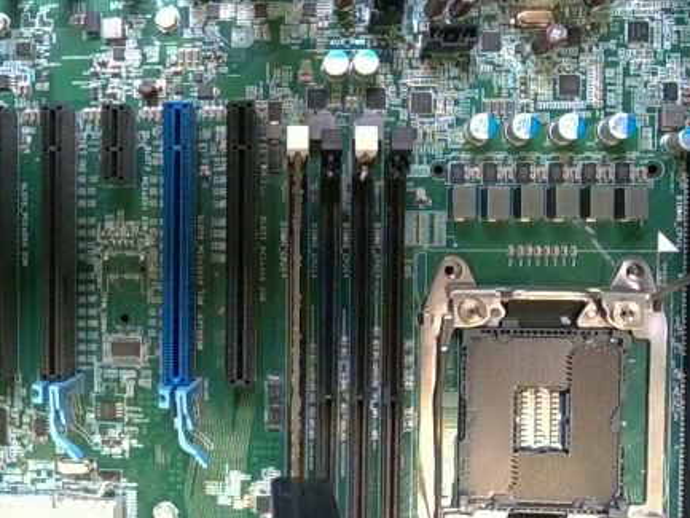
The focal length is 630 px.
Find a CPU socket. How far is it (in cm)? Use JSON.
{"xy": [541, 404], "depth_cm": 19.9}
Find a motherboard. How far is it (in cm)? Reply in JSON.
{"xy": [126, 300], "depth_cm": 21.2}
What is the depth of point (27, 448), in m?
0.215
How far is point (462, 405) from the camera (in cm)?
20.1
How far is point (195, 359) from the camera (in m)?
0.210
